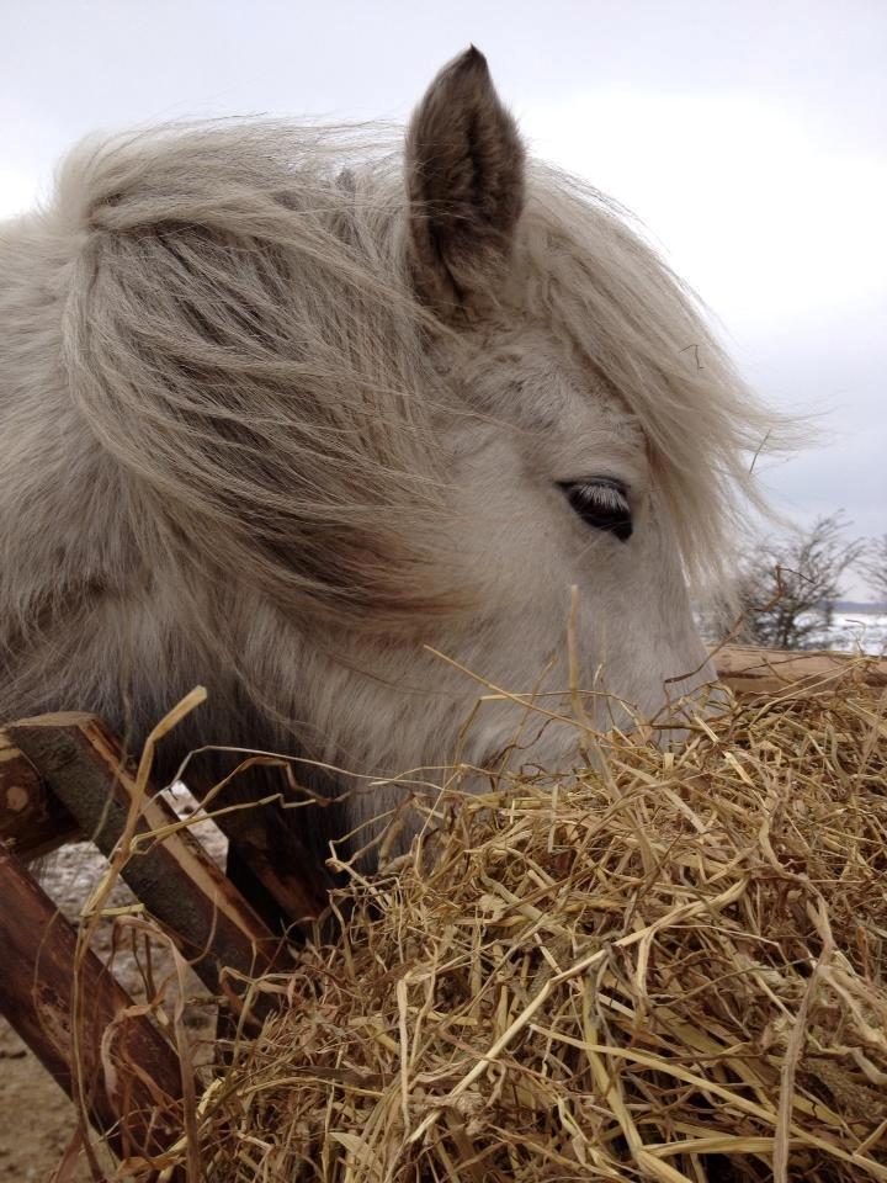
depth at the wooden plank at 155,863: 88 centimetres
